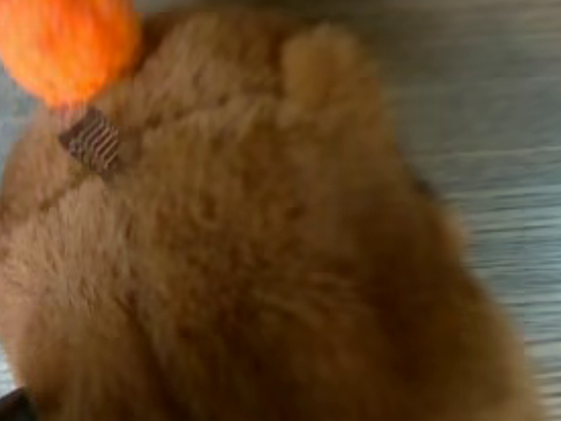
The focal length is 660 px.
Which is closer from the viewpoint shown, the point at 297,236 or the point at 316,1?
the point at 297,236

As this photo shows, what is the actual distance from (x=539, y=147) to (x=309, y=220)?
78 mm

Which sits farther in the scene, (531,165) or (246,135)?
(531,165)

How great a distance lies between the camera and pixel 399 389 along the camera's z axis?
90mm

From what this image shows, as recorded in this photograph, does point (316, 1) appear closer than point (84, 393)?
No

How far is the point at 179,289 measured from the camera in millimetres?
88

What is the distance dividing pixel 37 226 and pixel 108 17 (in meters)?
0.030

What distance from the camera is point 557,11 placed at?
5.14 inches

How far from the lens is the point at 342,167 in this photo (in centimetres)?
9.3

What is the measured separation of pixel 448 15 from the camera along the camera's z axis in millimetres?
133

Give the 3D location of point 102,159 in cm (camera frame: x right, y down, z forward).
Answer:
(-2.3, -0.7, 9.4)

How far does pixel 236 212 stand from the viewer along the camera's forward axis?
0.090 m

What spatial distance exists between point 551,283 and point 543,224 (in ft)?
0.055

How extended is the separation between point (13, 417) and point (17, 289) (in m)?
0.017

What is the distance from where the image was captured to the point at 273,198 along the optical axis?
9.0cm

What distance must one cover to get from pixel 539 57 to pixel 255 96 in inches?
2.94

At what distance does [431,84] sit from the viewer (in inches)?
5.48

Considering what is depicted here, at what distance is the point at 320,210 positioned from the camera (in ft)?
0.298

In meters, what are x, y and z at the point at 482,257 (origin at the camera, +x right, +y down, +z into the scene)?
(0.049, 0.011, 0.156)

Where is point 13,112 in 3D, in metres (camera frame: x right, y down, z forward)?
(-0.055, -0.021, 0.149)
